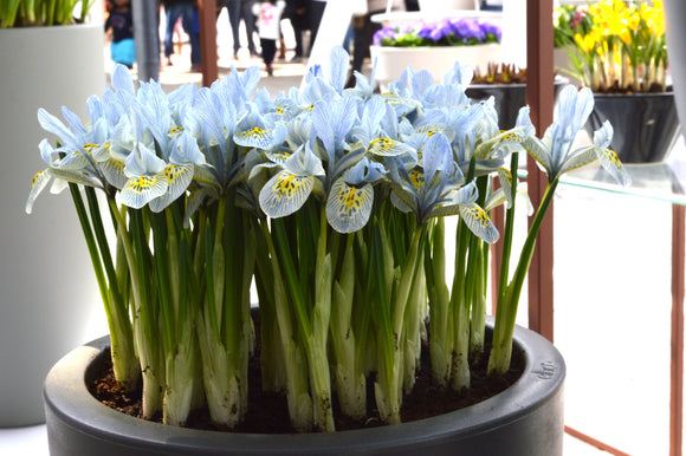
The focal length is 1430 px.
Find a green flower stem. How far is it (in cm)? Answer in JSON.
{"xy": [321, 333], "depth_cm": 76.4}
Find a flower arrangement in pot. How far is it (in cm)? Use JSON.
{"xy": [301, 232], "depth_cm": 77.5}
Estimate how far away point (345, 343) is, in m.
0.783
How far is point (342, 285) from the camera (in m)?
0.777
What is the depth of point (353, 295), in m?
0.788
